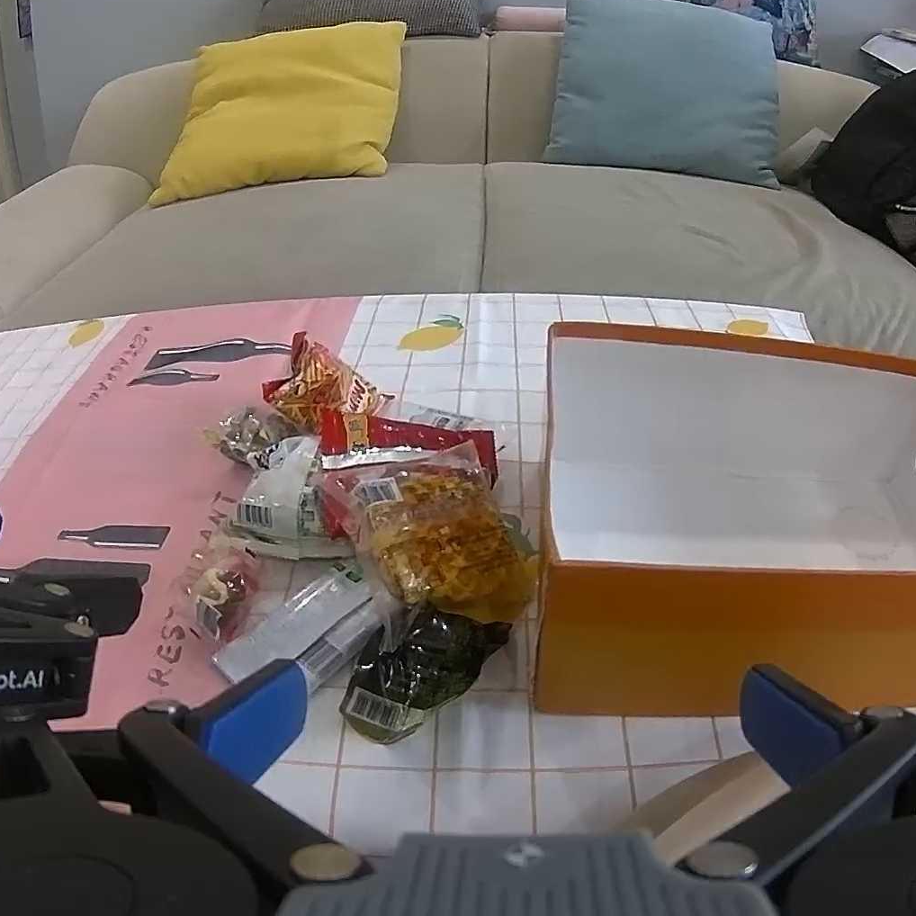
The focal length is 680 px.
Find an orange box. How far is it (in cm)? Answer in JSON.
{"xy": [829, 516], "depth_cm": 47.1}
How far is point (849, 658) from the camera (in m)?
0.31
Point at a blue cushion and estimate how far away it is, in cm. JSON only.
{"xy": [669, 85], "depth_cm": 108.9}
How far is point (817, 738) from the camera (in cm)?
9.9
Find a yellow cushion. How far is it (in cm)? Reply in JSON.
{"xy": [283, 105], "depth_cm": 103.2}
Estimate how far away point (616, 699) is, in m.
0.34
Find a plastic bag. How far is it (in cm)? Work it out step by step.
Pixel: (428, 528)
Endpoints: (396, 464), (480, 622)
Size in pixels = √((480 - 396)² + (622 - 464)²) = 179 px
True size ≈ 10.1 cm
Distance = focal length · true size / size in pixels = 680 · 10.1 / 179 = 38.4 cm
